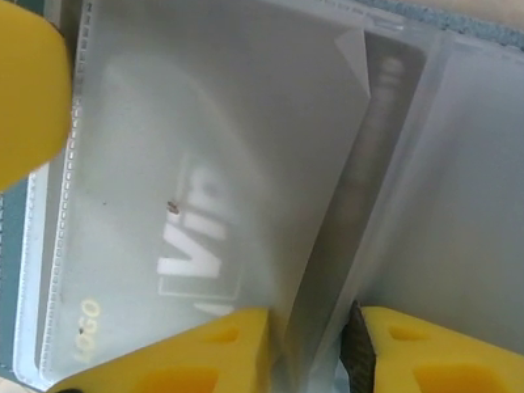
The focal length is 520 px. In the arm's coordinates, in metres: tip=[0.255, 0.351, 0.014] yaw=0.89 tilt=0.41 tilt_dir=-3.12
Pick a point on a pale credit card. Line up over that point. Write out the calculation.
Pale credit card: pixel (156, 216)
Where the gripper would land: (315, 333)
Error right in the picture ~ -0.028 m
Error up in the picture ~ 0.021 m
Picture right, in the arm's axes = (cos(yaw), sin(yaw)) = (cos(0.89), sin(0.89)) = (0.629, 0.777)
Picture up, in the arm's axes = (-sin(yaw), cos(yaw)) = (-0.777, 0.629)
Move = error right * picture right + error up * picture up = -0.028 * (0.629, 0.777) + 0.021 * (-0.777, 0.629) = (-0.034, -0.009) m
Goal = tip + move = (0.255, 0.351) + (-0.034, -0.009) = (0.221, 0.342) m
Distance to move = sqrt((-0.034)**2 + (-0.009)**2) = 0.035 m
Lined up already (within 0.02 m)? 0.035 >= 0.02, so no
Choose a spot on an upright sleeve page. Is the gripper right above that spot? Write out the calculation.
Upright sleeve page: pixel (346, 177)
Where the gripper would land: (315, 333)
Error right in the picture ~ 0.007 m
Error up in the picture ~ 0.030 m
Picture right, in the arm's axes = (cos(yaw), sin(yaw)) = (cos(0.89), sin(0.89)) = (0.629, 0.777)
Picture up, in the arm's axes = (-sin(yaw), cos(yaw)) = (-0.777, 0.629)
Move = error right * picture right + error up * picture up = 0.007 * (0.629, 0.777) + 0.030 * (-0.777, 0.629) = (-0.019, 0.024) m
Goal = tip + move = (0.255, 0.351) + (-0.019, 0.024) = (0.236, 0.375) m
Distance to move = sqrt((-0.019)**2 + 0.024**2) = 0.031 m
Lined up (within 0.02 m)? 0.031 >= 0.02, so no
